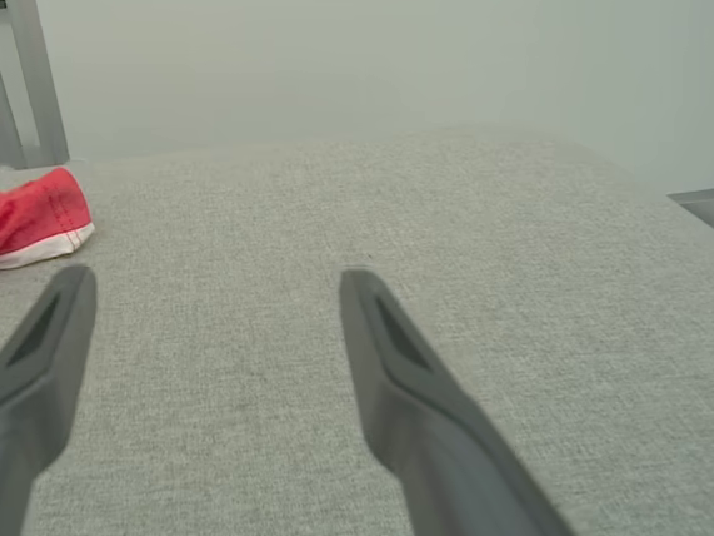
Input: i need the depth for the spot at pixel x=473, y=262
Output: 32.6 cm
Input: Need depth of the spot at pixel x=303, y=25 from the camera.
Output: 68.3 cm
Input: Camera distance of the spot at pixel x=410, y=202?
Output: 37.3 cm
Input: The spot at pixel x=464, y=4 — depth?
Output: 73.3 cm
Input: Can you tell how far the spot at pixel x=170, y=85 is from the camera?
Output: 67.4 cm
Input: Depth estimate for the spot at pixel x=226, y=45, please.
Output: 66.9 cm
